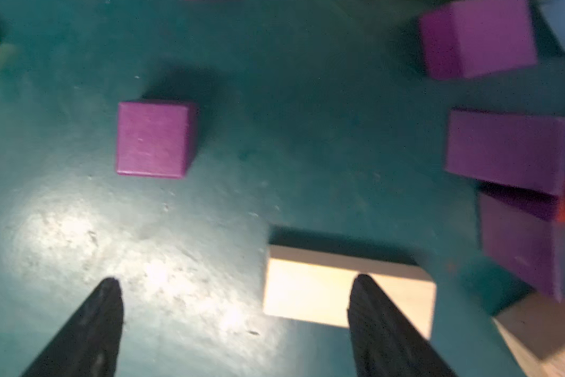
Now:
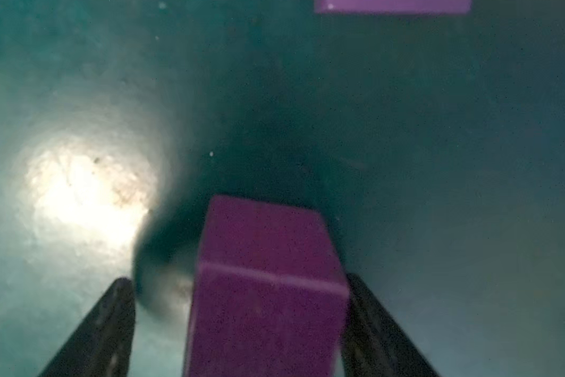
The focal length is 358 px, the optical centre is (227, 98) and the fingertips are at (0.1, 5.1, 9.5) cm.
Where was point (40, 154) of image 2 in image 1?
[44, 84]
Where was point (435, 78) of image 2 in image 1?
[247, 25]
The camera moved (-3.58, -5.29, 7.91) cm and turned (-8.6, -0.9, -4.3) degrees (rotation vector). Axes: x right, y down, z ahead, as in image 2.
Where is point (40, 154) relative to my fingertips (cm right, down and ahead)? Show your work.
In image 1: (44, 84)
Lens distortion: small
Corrected for the turn = (44, 84) rotated by (8.6, 0.9, 4.3) degrees = (51, 16)
Parallax in y = 16 - 154 = -138 px
Pixels from centre = 16 - 98 = -82 px
Depth = (focal length * move down - pixels from centre * move ahead) / parallax = (358 * (-5.29) - (-82) * 7.91) / (-138) = (-1893.82 - (-648.62)) / (-138) = -1245.2 / (-138) = 9.0 cm
Right of the camera = (x - centre x) * depth / focal length = (40 - 227) * 9.0 / 358 = -4.7 cm
Down from the camera = (y - centre y) * depth / focal length = (154 - 98) * 9.0 / 358 = 1.4 cm
From the fingertips = (right, down, depth) - fingertips = (-4.7, 1.4, 9.0) - (0.1, 5.1, 9.5) = (-4.8, -3.7, -0.5) cm
Between the fingers? no
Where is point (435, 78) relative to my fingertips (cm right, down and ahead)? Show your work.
In image 1: (247, 25)
Lens distortion: small
Corrected for the turn = (247, 25) rotated by (8.6, 0.9, 4.3) degrees = (261, -31)
Parallax in x = 261 - 435 = -174 px
Pixels from centre = 261 - 227 = 34 px
Depth = (focal length * move right - pixels from centre * move ahead) / parallax = (358 * (-3.58) - 34 * 7.91) / (-174) = (-1281.64 - 268.94) / (-174) = -1550.58 / (-174) = 8.9 cm
Right of the camera = (x - centre x) * depth / focal length = (435 - 227) * 8.9 / 358 = 5.2 cm
Down from the camera = (y - centre y) * depth / focal length = (78 - 98) * 8.9 / 358 = -0.5 cm
From the fingertips = (right, down, depth) - fingertips = (5.2, -0.5, 8.9) - (0.1, 5.1, 9.5) = (5.1, -5.6, -0.6) cm
Between the fingers? no
